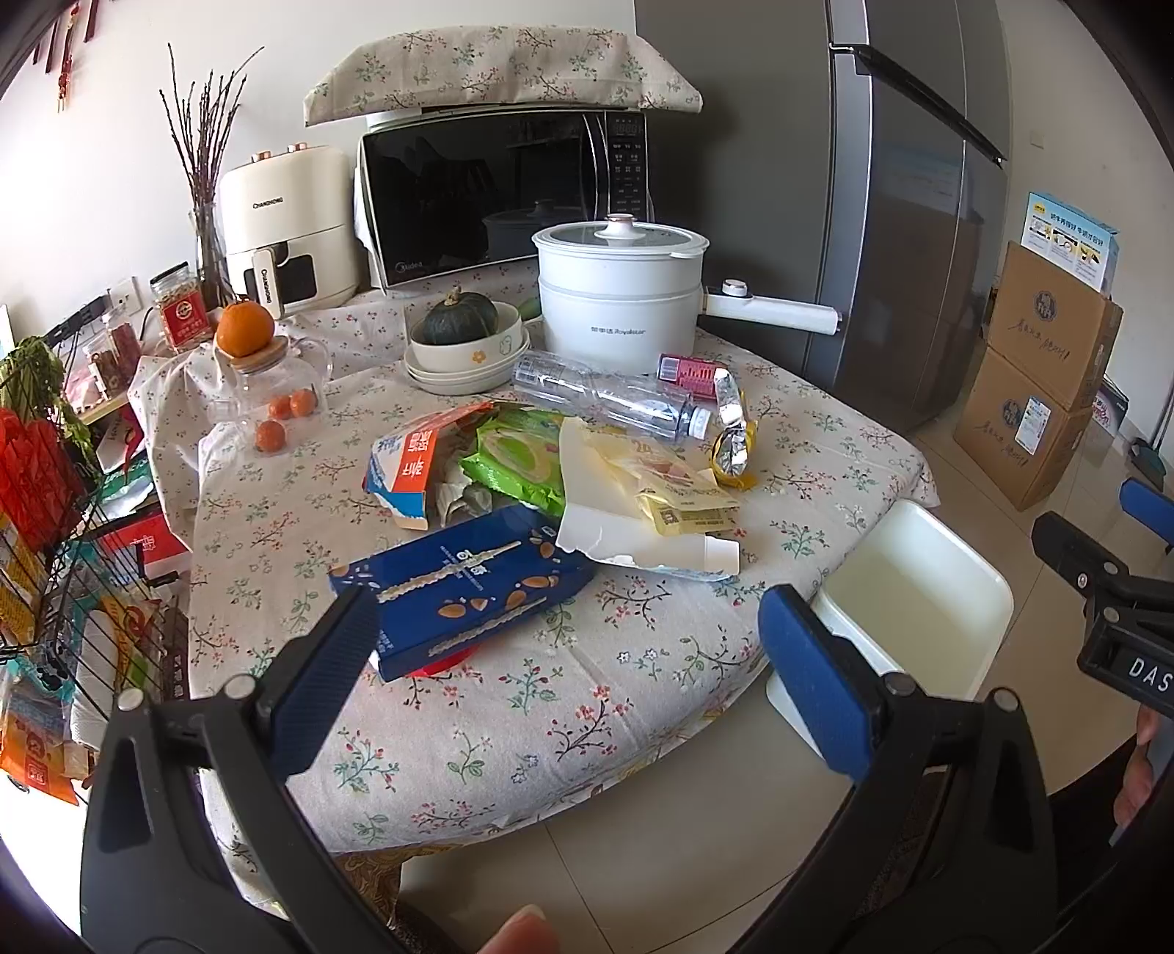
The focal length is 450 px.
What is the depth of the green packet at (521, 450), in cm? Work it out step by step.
True size ≈ 7.6 cm
Endpoints: (476, 430), (560, 467)
Apparent size = √((560 - 476)² + (467 - 430)²) = 92 px
Distance = focal length · true size / apparent size = 450 · 7.6 / 92 = 37.2 cm
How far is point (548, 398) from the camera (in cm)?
50.7
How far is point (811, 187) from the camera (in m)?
0.524
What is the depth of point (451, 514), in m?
0.385
